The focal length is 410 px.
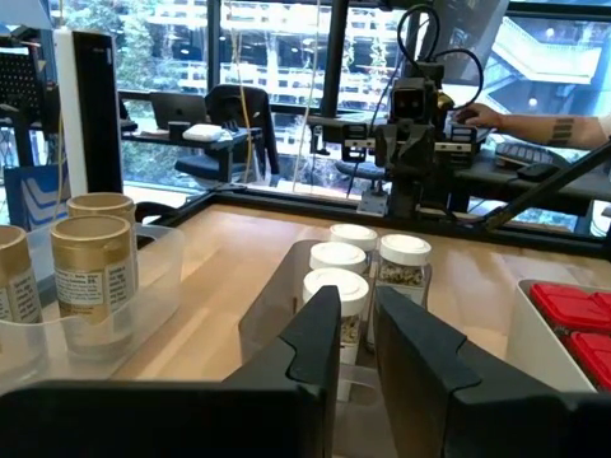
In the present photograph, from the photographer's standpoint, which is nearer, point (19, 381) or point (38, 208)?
point (19, 381)

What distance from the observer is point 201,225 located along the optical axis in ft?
2.222

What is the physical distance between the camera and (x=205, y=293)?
1.543 ft

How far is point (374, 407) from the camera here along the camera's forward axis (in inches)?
9.81

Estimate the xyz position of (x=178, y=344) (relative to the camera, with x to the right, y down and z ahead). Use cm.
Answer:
(-11.7, 10.6, 37.9)

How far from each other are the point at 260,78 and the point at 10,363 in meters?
2.524

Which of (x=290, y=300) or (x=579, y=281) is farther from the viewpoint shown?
(x=579, y=281)

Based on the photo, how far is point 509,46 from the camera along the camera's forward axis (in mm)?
2321

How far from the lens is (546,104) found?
94.22 inches

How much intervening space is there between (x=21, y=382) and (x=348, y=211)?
1.841ft

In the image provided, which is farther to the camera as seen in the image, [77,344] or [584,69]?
[584,69]

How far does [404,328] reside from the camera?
7.9cm

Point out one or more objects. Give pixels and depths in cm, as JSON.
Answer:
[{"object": "jars", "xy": [402, 272], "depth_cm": 35.1}]

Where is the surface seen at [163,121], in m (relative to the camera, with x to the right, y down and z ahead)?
(-0.819, -0.621, 2.385)

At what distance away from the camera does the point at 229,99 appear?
2.507 meters

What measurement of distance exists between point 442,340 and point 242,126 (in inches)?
103.41

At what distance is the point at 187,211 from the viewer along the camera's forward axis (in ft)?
2.285

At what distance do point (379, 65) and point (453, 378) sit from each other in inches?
98.70
